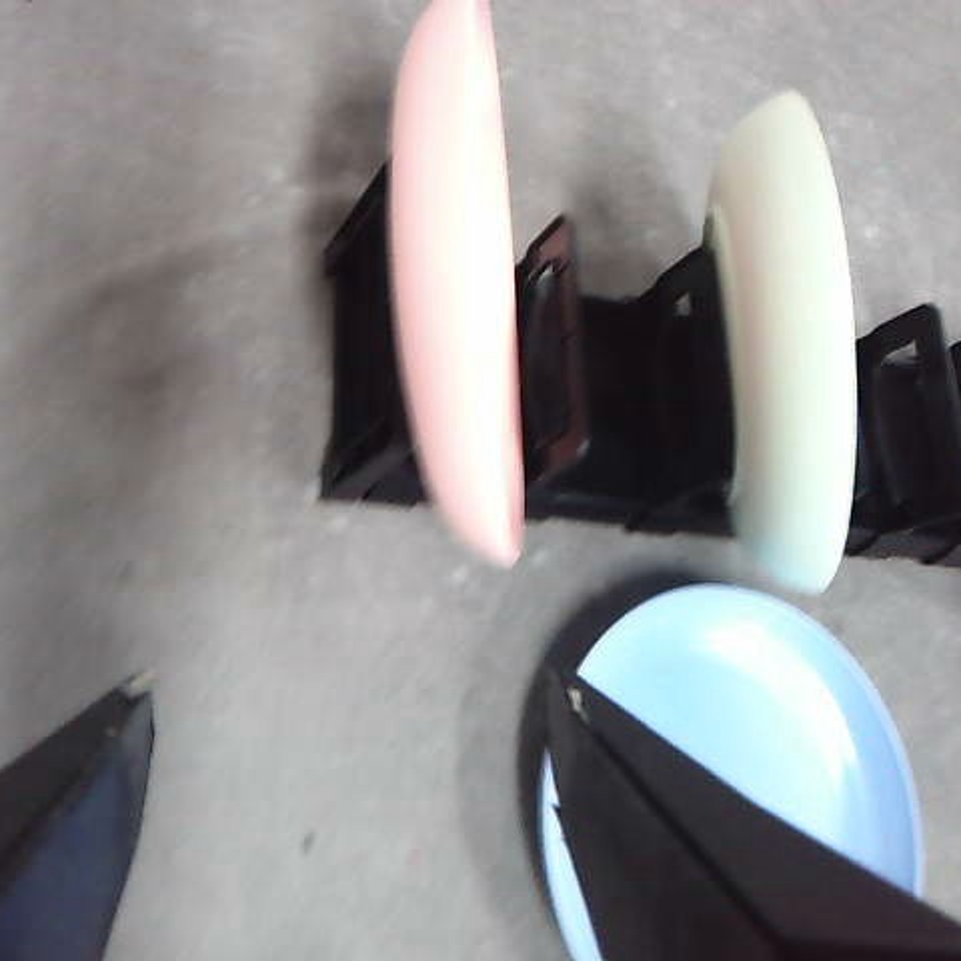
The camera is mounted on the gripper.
Operator: Which thirds line could the blue plate seen at [729, 671] reach without crossing the centre of the frame: left or right?
Robot: Right
Operator: If the blue plate seen at [729, 671] were pushed directly away from the centre of the photo, which way would it move in the image, right or left?
Robot: Right
